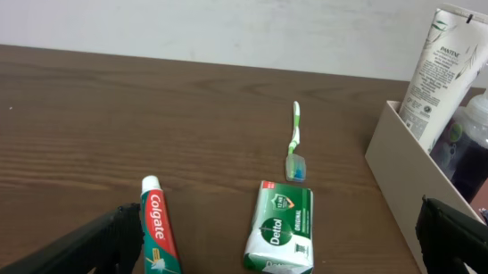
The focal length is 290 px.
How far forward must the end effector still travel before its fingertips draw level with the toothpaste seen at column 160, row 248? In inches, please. around 3.5 inches
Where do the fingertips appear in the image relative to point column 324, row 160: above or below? below
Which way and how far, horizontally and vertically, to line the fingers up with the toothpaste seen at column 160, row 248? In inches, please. 3.6 inches left; 5.0 inches down
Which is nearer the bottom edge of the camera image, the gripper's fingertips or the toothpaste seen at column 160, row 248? the toothpaste seen at column 160, row 248
